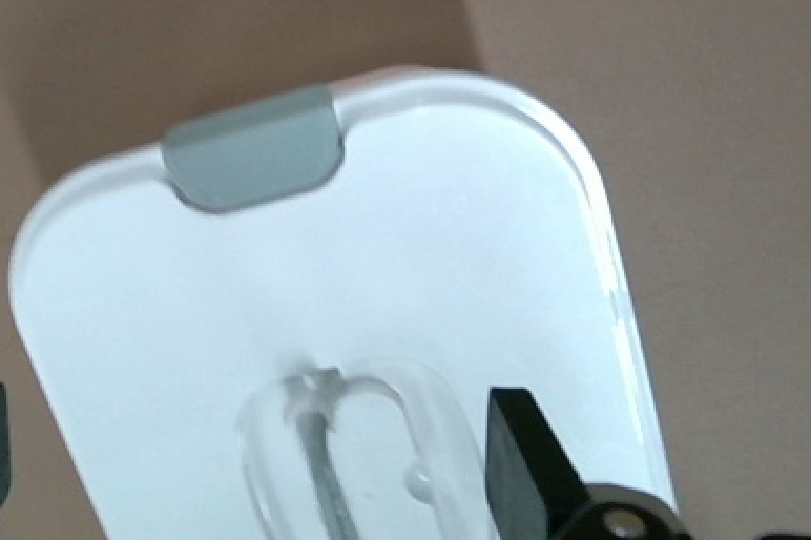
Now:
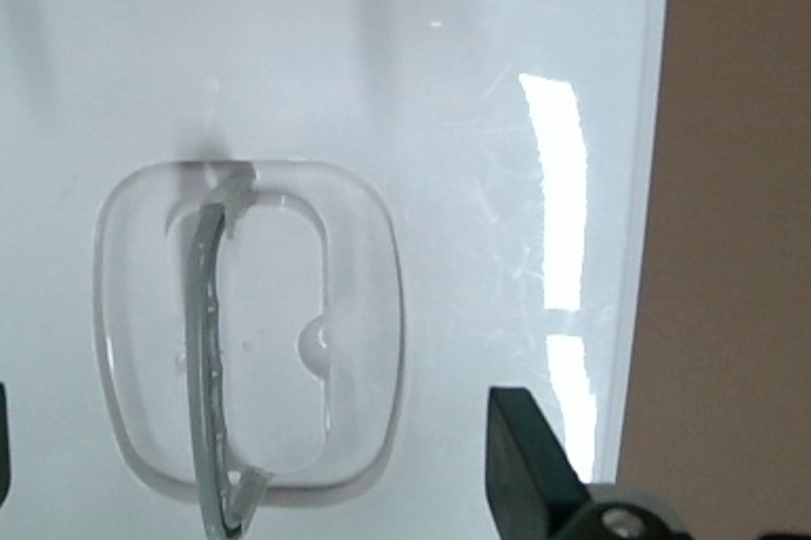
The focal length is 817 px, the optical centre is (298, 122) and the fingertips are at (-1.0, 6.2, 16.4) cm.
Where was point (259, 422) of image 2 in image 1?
out of view
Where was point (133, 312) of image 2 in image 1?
[277, 486]
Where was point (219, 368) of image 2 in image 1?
[345, 511]
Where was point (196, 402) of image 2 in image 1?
[333, 535]
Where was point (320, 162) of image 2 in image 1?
[384, 356]
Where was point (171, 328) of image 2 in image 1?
[306, 492]
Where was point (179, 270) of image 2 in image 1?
[302, 449]
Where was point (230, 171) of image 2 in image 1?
[321, 377]
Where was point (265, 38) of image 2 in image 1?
[320, 284]
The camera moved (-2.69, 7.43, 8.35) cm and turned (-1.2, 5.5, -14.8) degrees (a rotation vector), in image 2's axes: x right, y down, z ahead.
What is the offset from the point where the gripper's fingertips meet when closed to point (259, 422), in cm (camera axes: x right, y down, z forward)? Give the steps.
Match in image 1: out of view, so can't triangulate
Estimated depth ≈ 26.5 cm
Right of the camera = (x - centre x) * depth / focal length = (259 - 298) * 26.5 / 817 = -1.3 cm
Down from the camera = (y - centre y) * depth / focal length = (422 - 122) * 26.5 / 817 = 9.7 cm
Offset = (right, down, depth) - fingertips = (-1.3, 9.7, 26.5) - (-1.0, 6.2, 16.4) = (-0.3, 3.5, 10.1) cm
Between the fingers? no
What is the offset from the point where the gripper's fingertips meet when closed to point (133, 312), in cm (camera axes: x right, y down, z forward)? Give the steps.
Match in image 1: (277, 486)
Lens distortion: small
Corrected for the turn = (277, 486) rotated by (1.2, -5.5, 14.8) degrees = (109, 443)
Disparity in y = 443 - 312 = 131 px
Pixels from centre = 443 - 122 = 321 px
Depth = (focal length * move down - pixels from centre * move ahead) / disparity = (817 * 7.43 - 321 * 8.35) / 131 = (6070.31 - 2680.35) / 131 = 3389.96 / 131 = 25.9 cm
Right of the camera = (x - centre x) * depth / focal length = (133 - 298) * 25.9 / 817 = -5.2 cm
Down from the camera = (y - centre y) * depth / focal length = (312 - 122) * 25.9 / 817 = 6.0 cm
Offset = (right, down, depth) - fingertips = (-5.2, 6.0, 25.9) - (-1.0, 6.2, 16.4) = (-4.2, -0.2, 9.5) cm
Between the fingers? no
